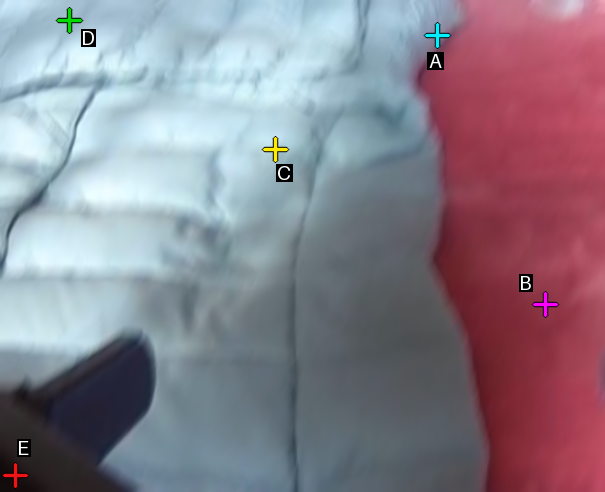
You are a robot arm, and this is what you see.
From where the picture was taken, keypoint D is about 422mm away.
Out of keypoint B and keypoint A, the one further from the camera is keypoint A.
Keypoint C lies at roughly 350mm from the camera.
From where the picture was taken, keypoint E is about 73mm away.
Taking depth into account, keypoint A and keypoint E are 399mm apart.
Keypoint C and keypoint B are 153mm apart.
